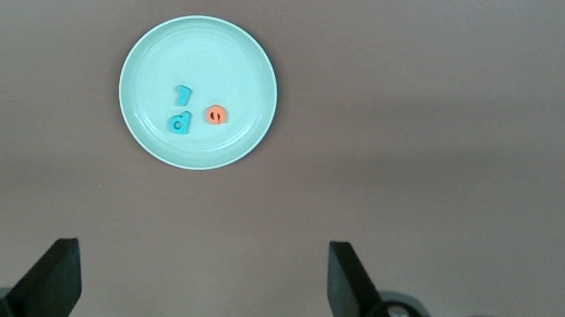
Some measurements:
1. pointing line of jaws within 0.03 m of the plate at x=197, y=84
No.
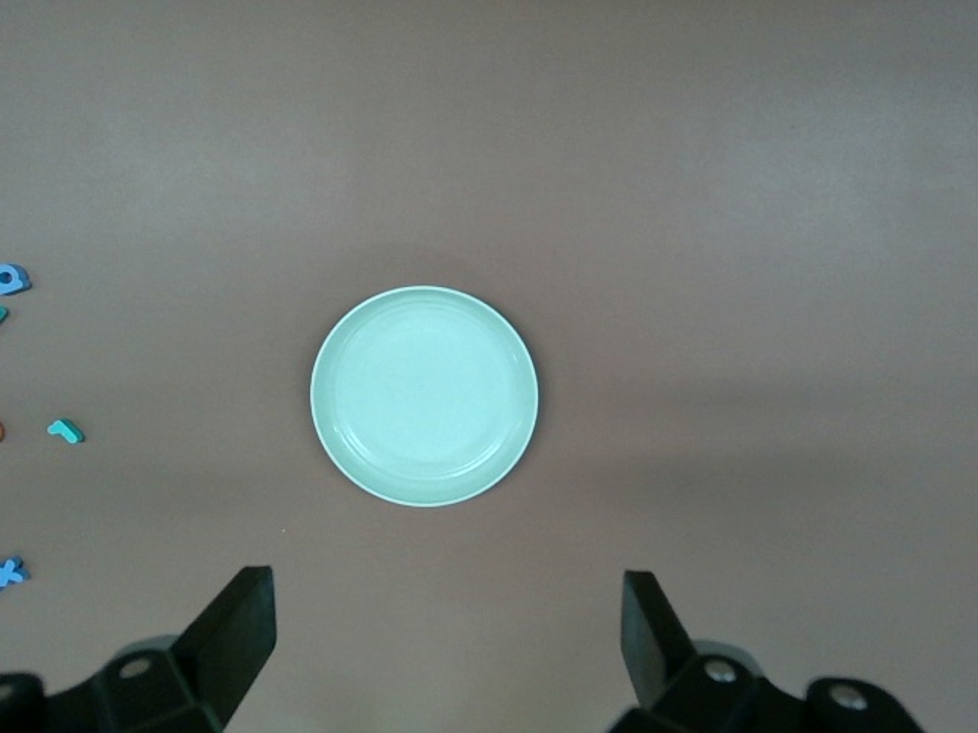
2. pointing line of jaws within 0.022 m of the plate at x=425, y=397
No.
